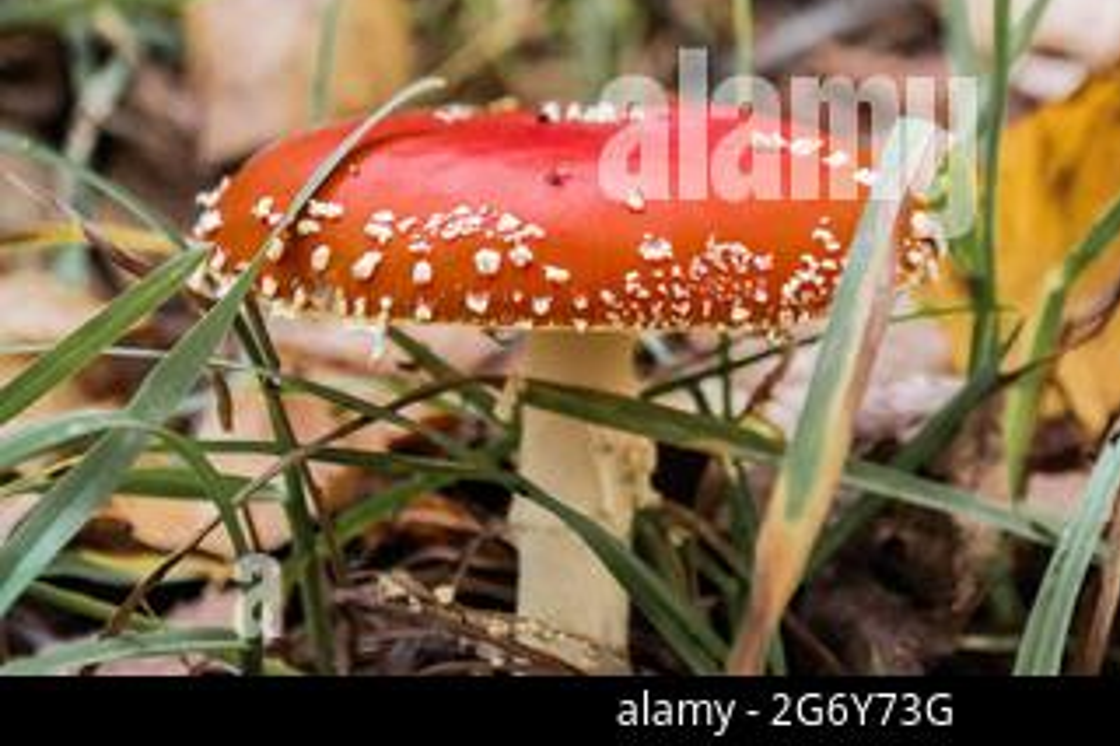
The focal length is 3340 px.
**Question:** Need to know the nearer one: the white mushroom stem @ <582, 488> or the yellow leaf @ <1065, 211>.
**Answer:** the white mushroom stem

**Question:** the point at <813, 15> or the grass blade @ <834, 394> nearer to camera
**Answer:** the grass blade @ <834, 394>

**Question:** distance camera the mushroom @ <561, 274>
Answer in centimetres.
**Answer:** 49.5 centimetres

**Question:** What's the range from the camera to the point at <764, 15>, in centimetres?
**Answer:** 89.4 centimetres

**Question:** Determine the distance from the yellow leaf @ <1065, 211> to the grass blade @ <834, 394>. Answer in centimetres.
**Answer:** 23.0 centimetres

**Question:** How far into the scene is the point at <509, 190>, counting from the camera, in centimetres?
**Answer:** 50.7 centimetres

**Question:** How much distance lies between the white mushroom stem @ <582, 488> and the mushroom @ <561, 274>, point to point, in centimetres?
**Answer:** 6.8 centimetres

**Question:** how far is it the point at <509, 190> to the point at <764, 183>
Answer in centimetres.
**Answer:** 4.0 centimetres

